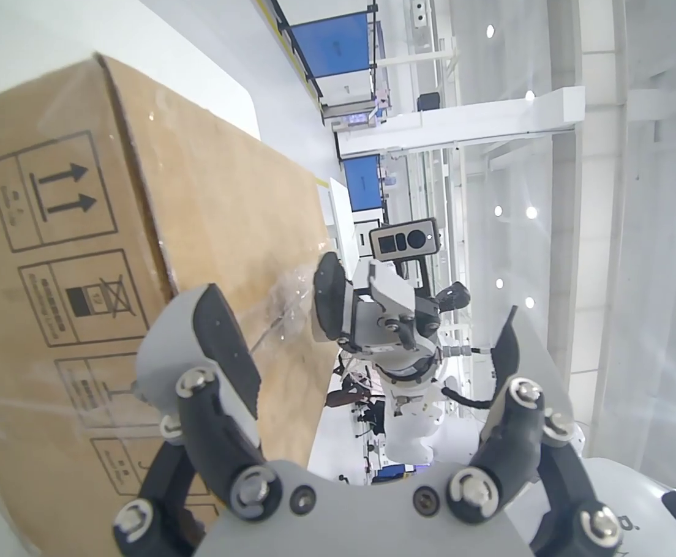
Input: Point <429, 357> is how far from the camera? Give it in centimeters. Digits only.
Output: 25.9
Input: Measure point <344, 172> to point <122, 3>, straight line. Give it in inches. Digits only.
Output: 247.3
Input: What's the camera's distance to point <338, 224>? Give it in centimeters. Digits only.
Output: 165.9
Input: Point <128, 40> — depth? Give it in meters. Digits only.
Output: 0.317
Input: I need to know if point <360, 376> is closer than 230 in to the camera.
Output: yes
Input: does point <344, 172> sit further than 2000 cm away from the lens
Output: no
